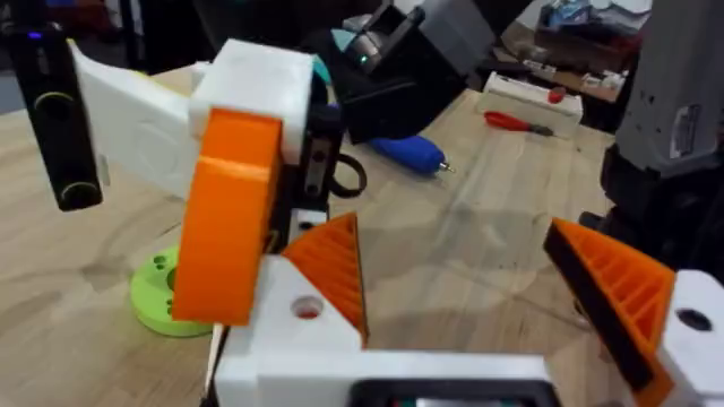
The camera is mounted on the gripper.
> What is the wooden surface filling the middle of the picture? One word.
Table
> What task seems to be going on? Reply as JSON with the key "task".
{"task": "robot arms working at a wooden table"}
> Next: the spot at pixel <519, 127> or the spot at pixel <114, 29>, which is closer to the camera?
The spot at pixel <519, 127>
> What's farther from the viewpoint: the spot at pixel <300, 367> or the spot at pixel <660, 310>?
The spot at pixel <660, 310>
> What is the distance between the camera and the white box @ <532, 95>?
Approx. 78.6 centimeters
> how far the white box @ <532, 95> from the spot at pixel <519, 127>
Approx. 7.6 centimeters
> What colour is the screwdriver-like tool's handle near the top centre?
Blue
